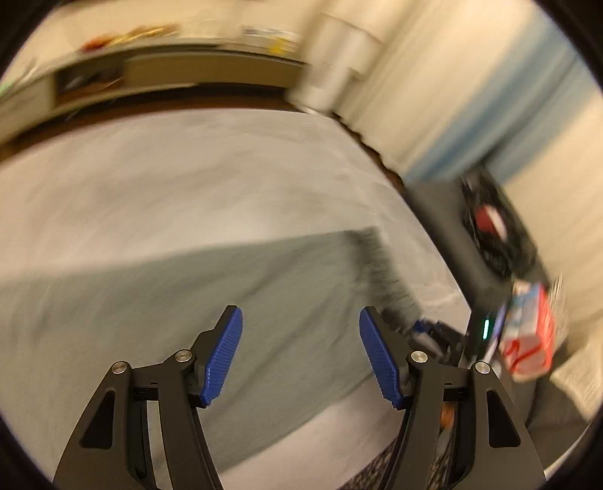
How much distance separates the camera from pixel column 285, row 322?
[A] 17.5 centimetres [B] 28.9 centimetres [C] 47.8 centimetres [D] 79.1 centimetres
B
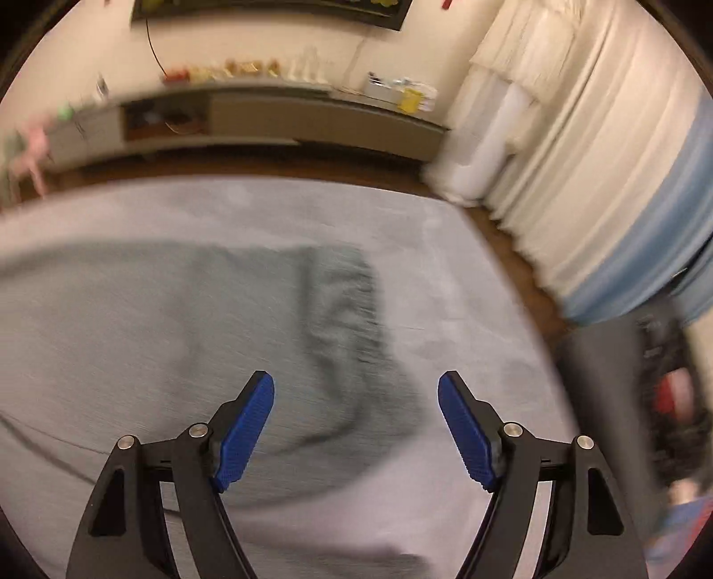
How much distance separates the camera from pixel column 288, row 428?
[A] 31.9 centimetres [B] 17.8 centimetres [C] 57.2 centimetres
B
